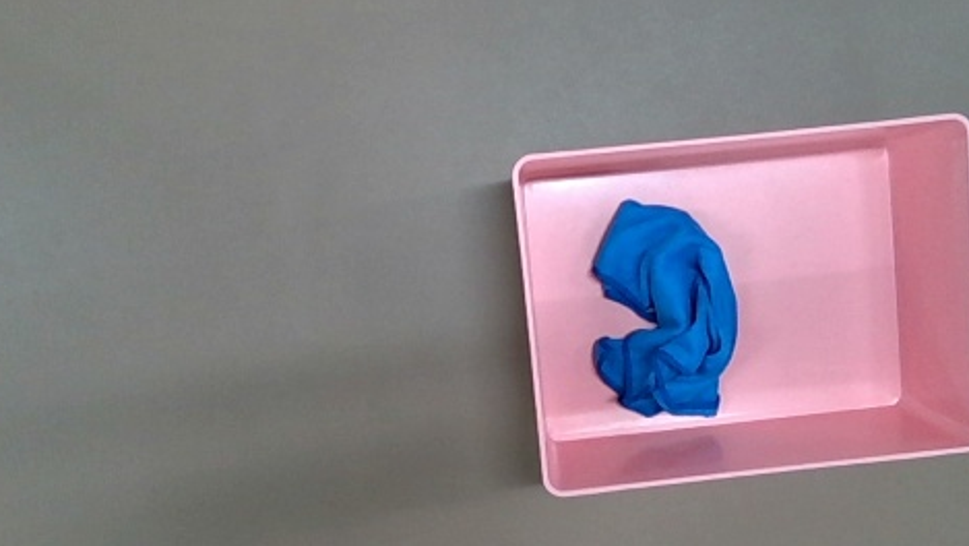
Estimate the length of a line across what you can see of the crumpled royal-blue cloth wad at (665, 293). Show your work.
True span ≈ 16.3 cm
Edge pixels: (665, 205), (665, 412)
Apparent span = 412 - 205 = 207 px
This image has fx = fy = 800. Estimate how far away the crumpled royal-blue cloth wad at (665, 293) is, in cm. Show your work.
Distance = focal length * true span / apparent span = 800 * 16.3 / 207 = 63.0 cm
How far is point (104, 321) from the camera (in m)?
0.65
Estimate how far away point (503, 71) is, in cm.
63.1
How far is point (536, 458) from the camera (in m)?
0.66
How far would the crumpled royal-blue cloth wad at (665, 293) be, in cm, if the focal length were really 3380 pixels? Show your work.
Distance = focal length * true span / apparent span = 3380 * 16.3 / 207 = 266.2 cm
